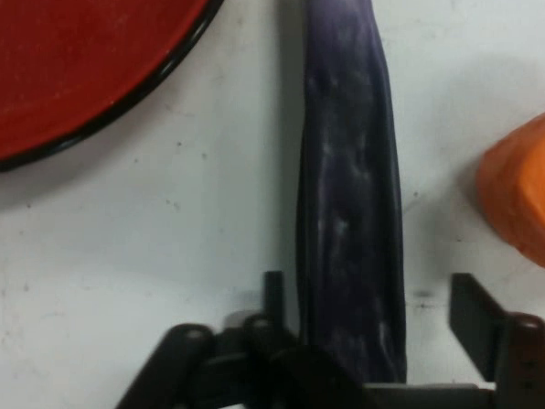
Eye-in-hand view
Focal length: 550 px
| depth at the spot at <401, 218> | 20.4 cm |
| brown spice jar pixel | not in frame |
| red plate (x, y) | <72, 52> |
